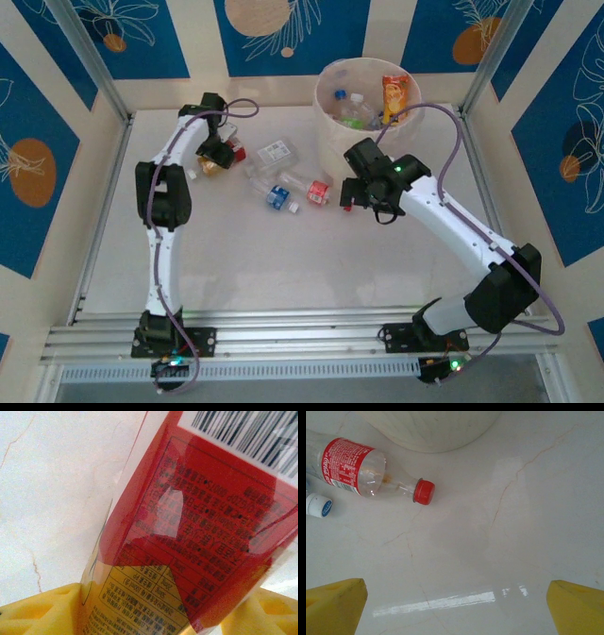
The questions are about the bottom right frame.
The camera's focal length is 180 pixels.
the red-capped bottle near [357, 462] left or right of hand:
Left.
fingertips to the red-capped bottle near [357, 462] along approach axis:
0.141 m.
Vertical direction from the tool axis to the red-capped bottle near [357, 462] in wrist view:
Up.
